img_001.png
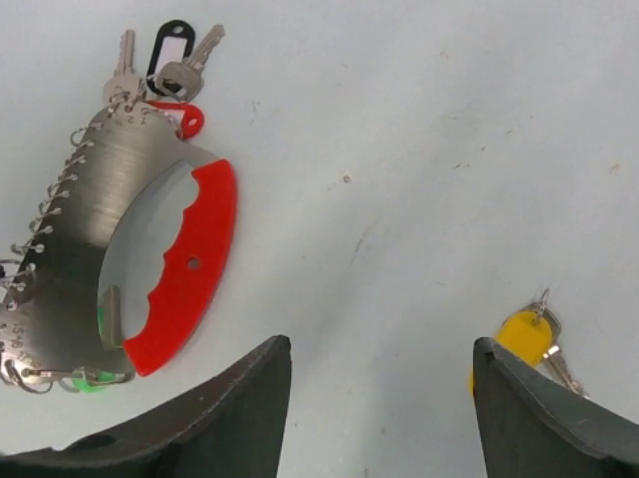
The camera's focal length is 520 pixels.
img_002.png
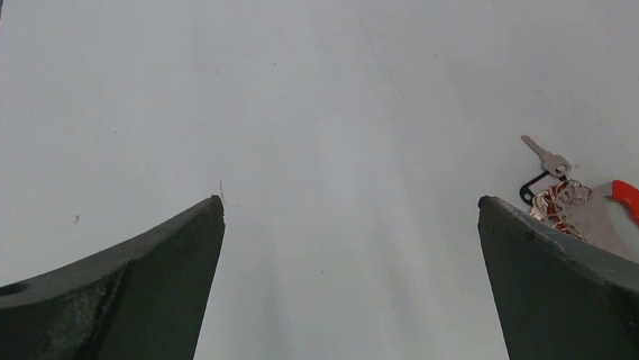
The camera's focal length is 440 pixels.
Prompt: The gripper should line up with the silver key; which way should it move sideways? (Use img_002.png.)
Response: Right.

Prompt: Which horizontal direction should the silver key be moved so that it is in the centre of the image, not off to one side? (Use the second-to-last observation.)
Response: Right.

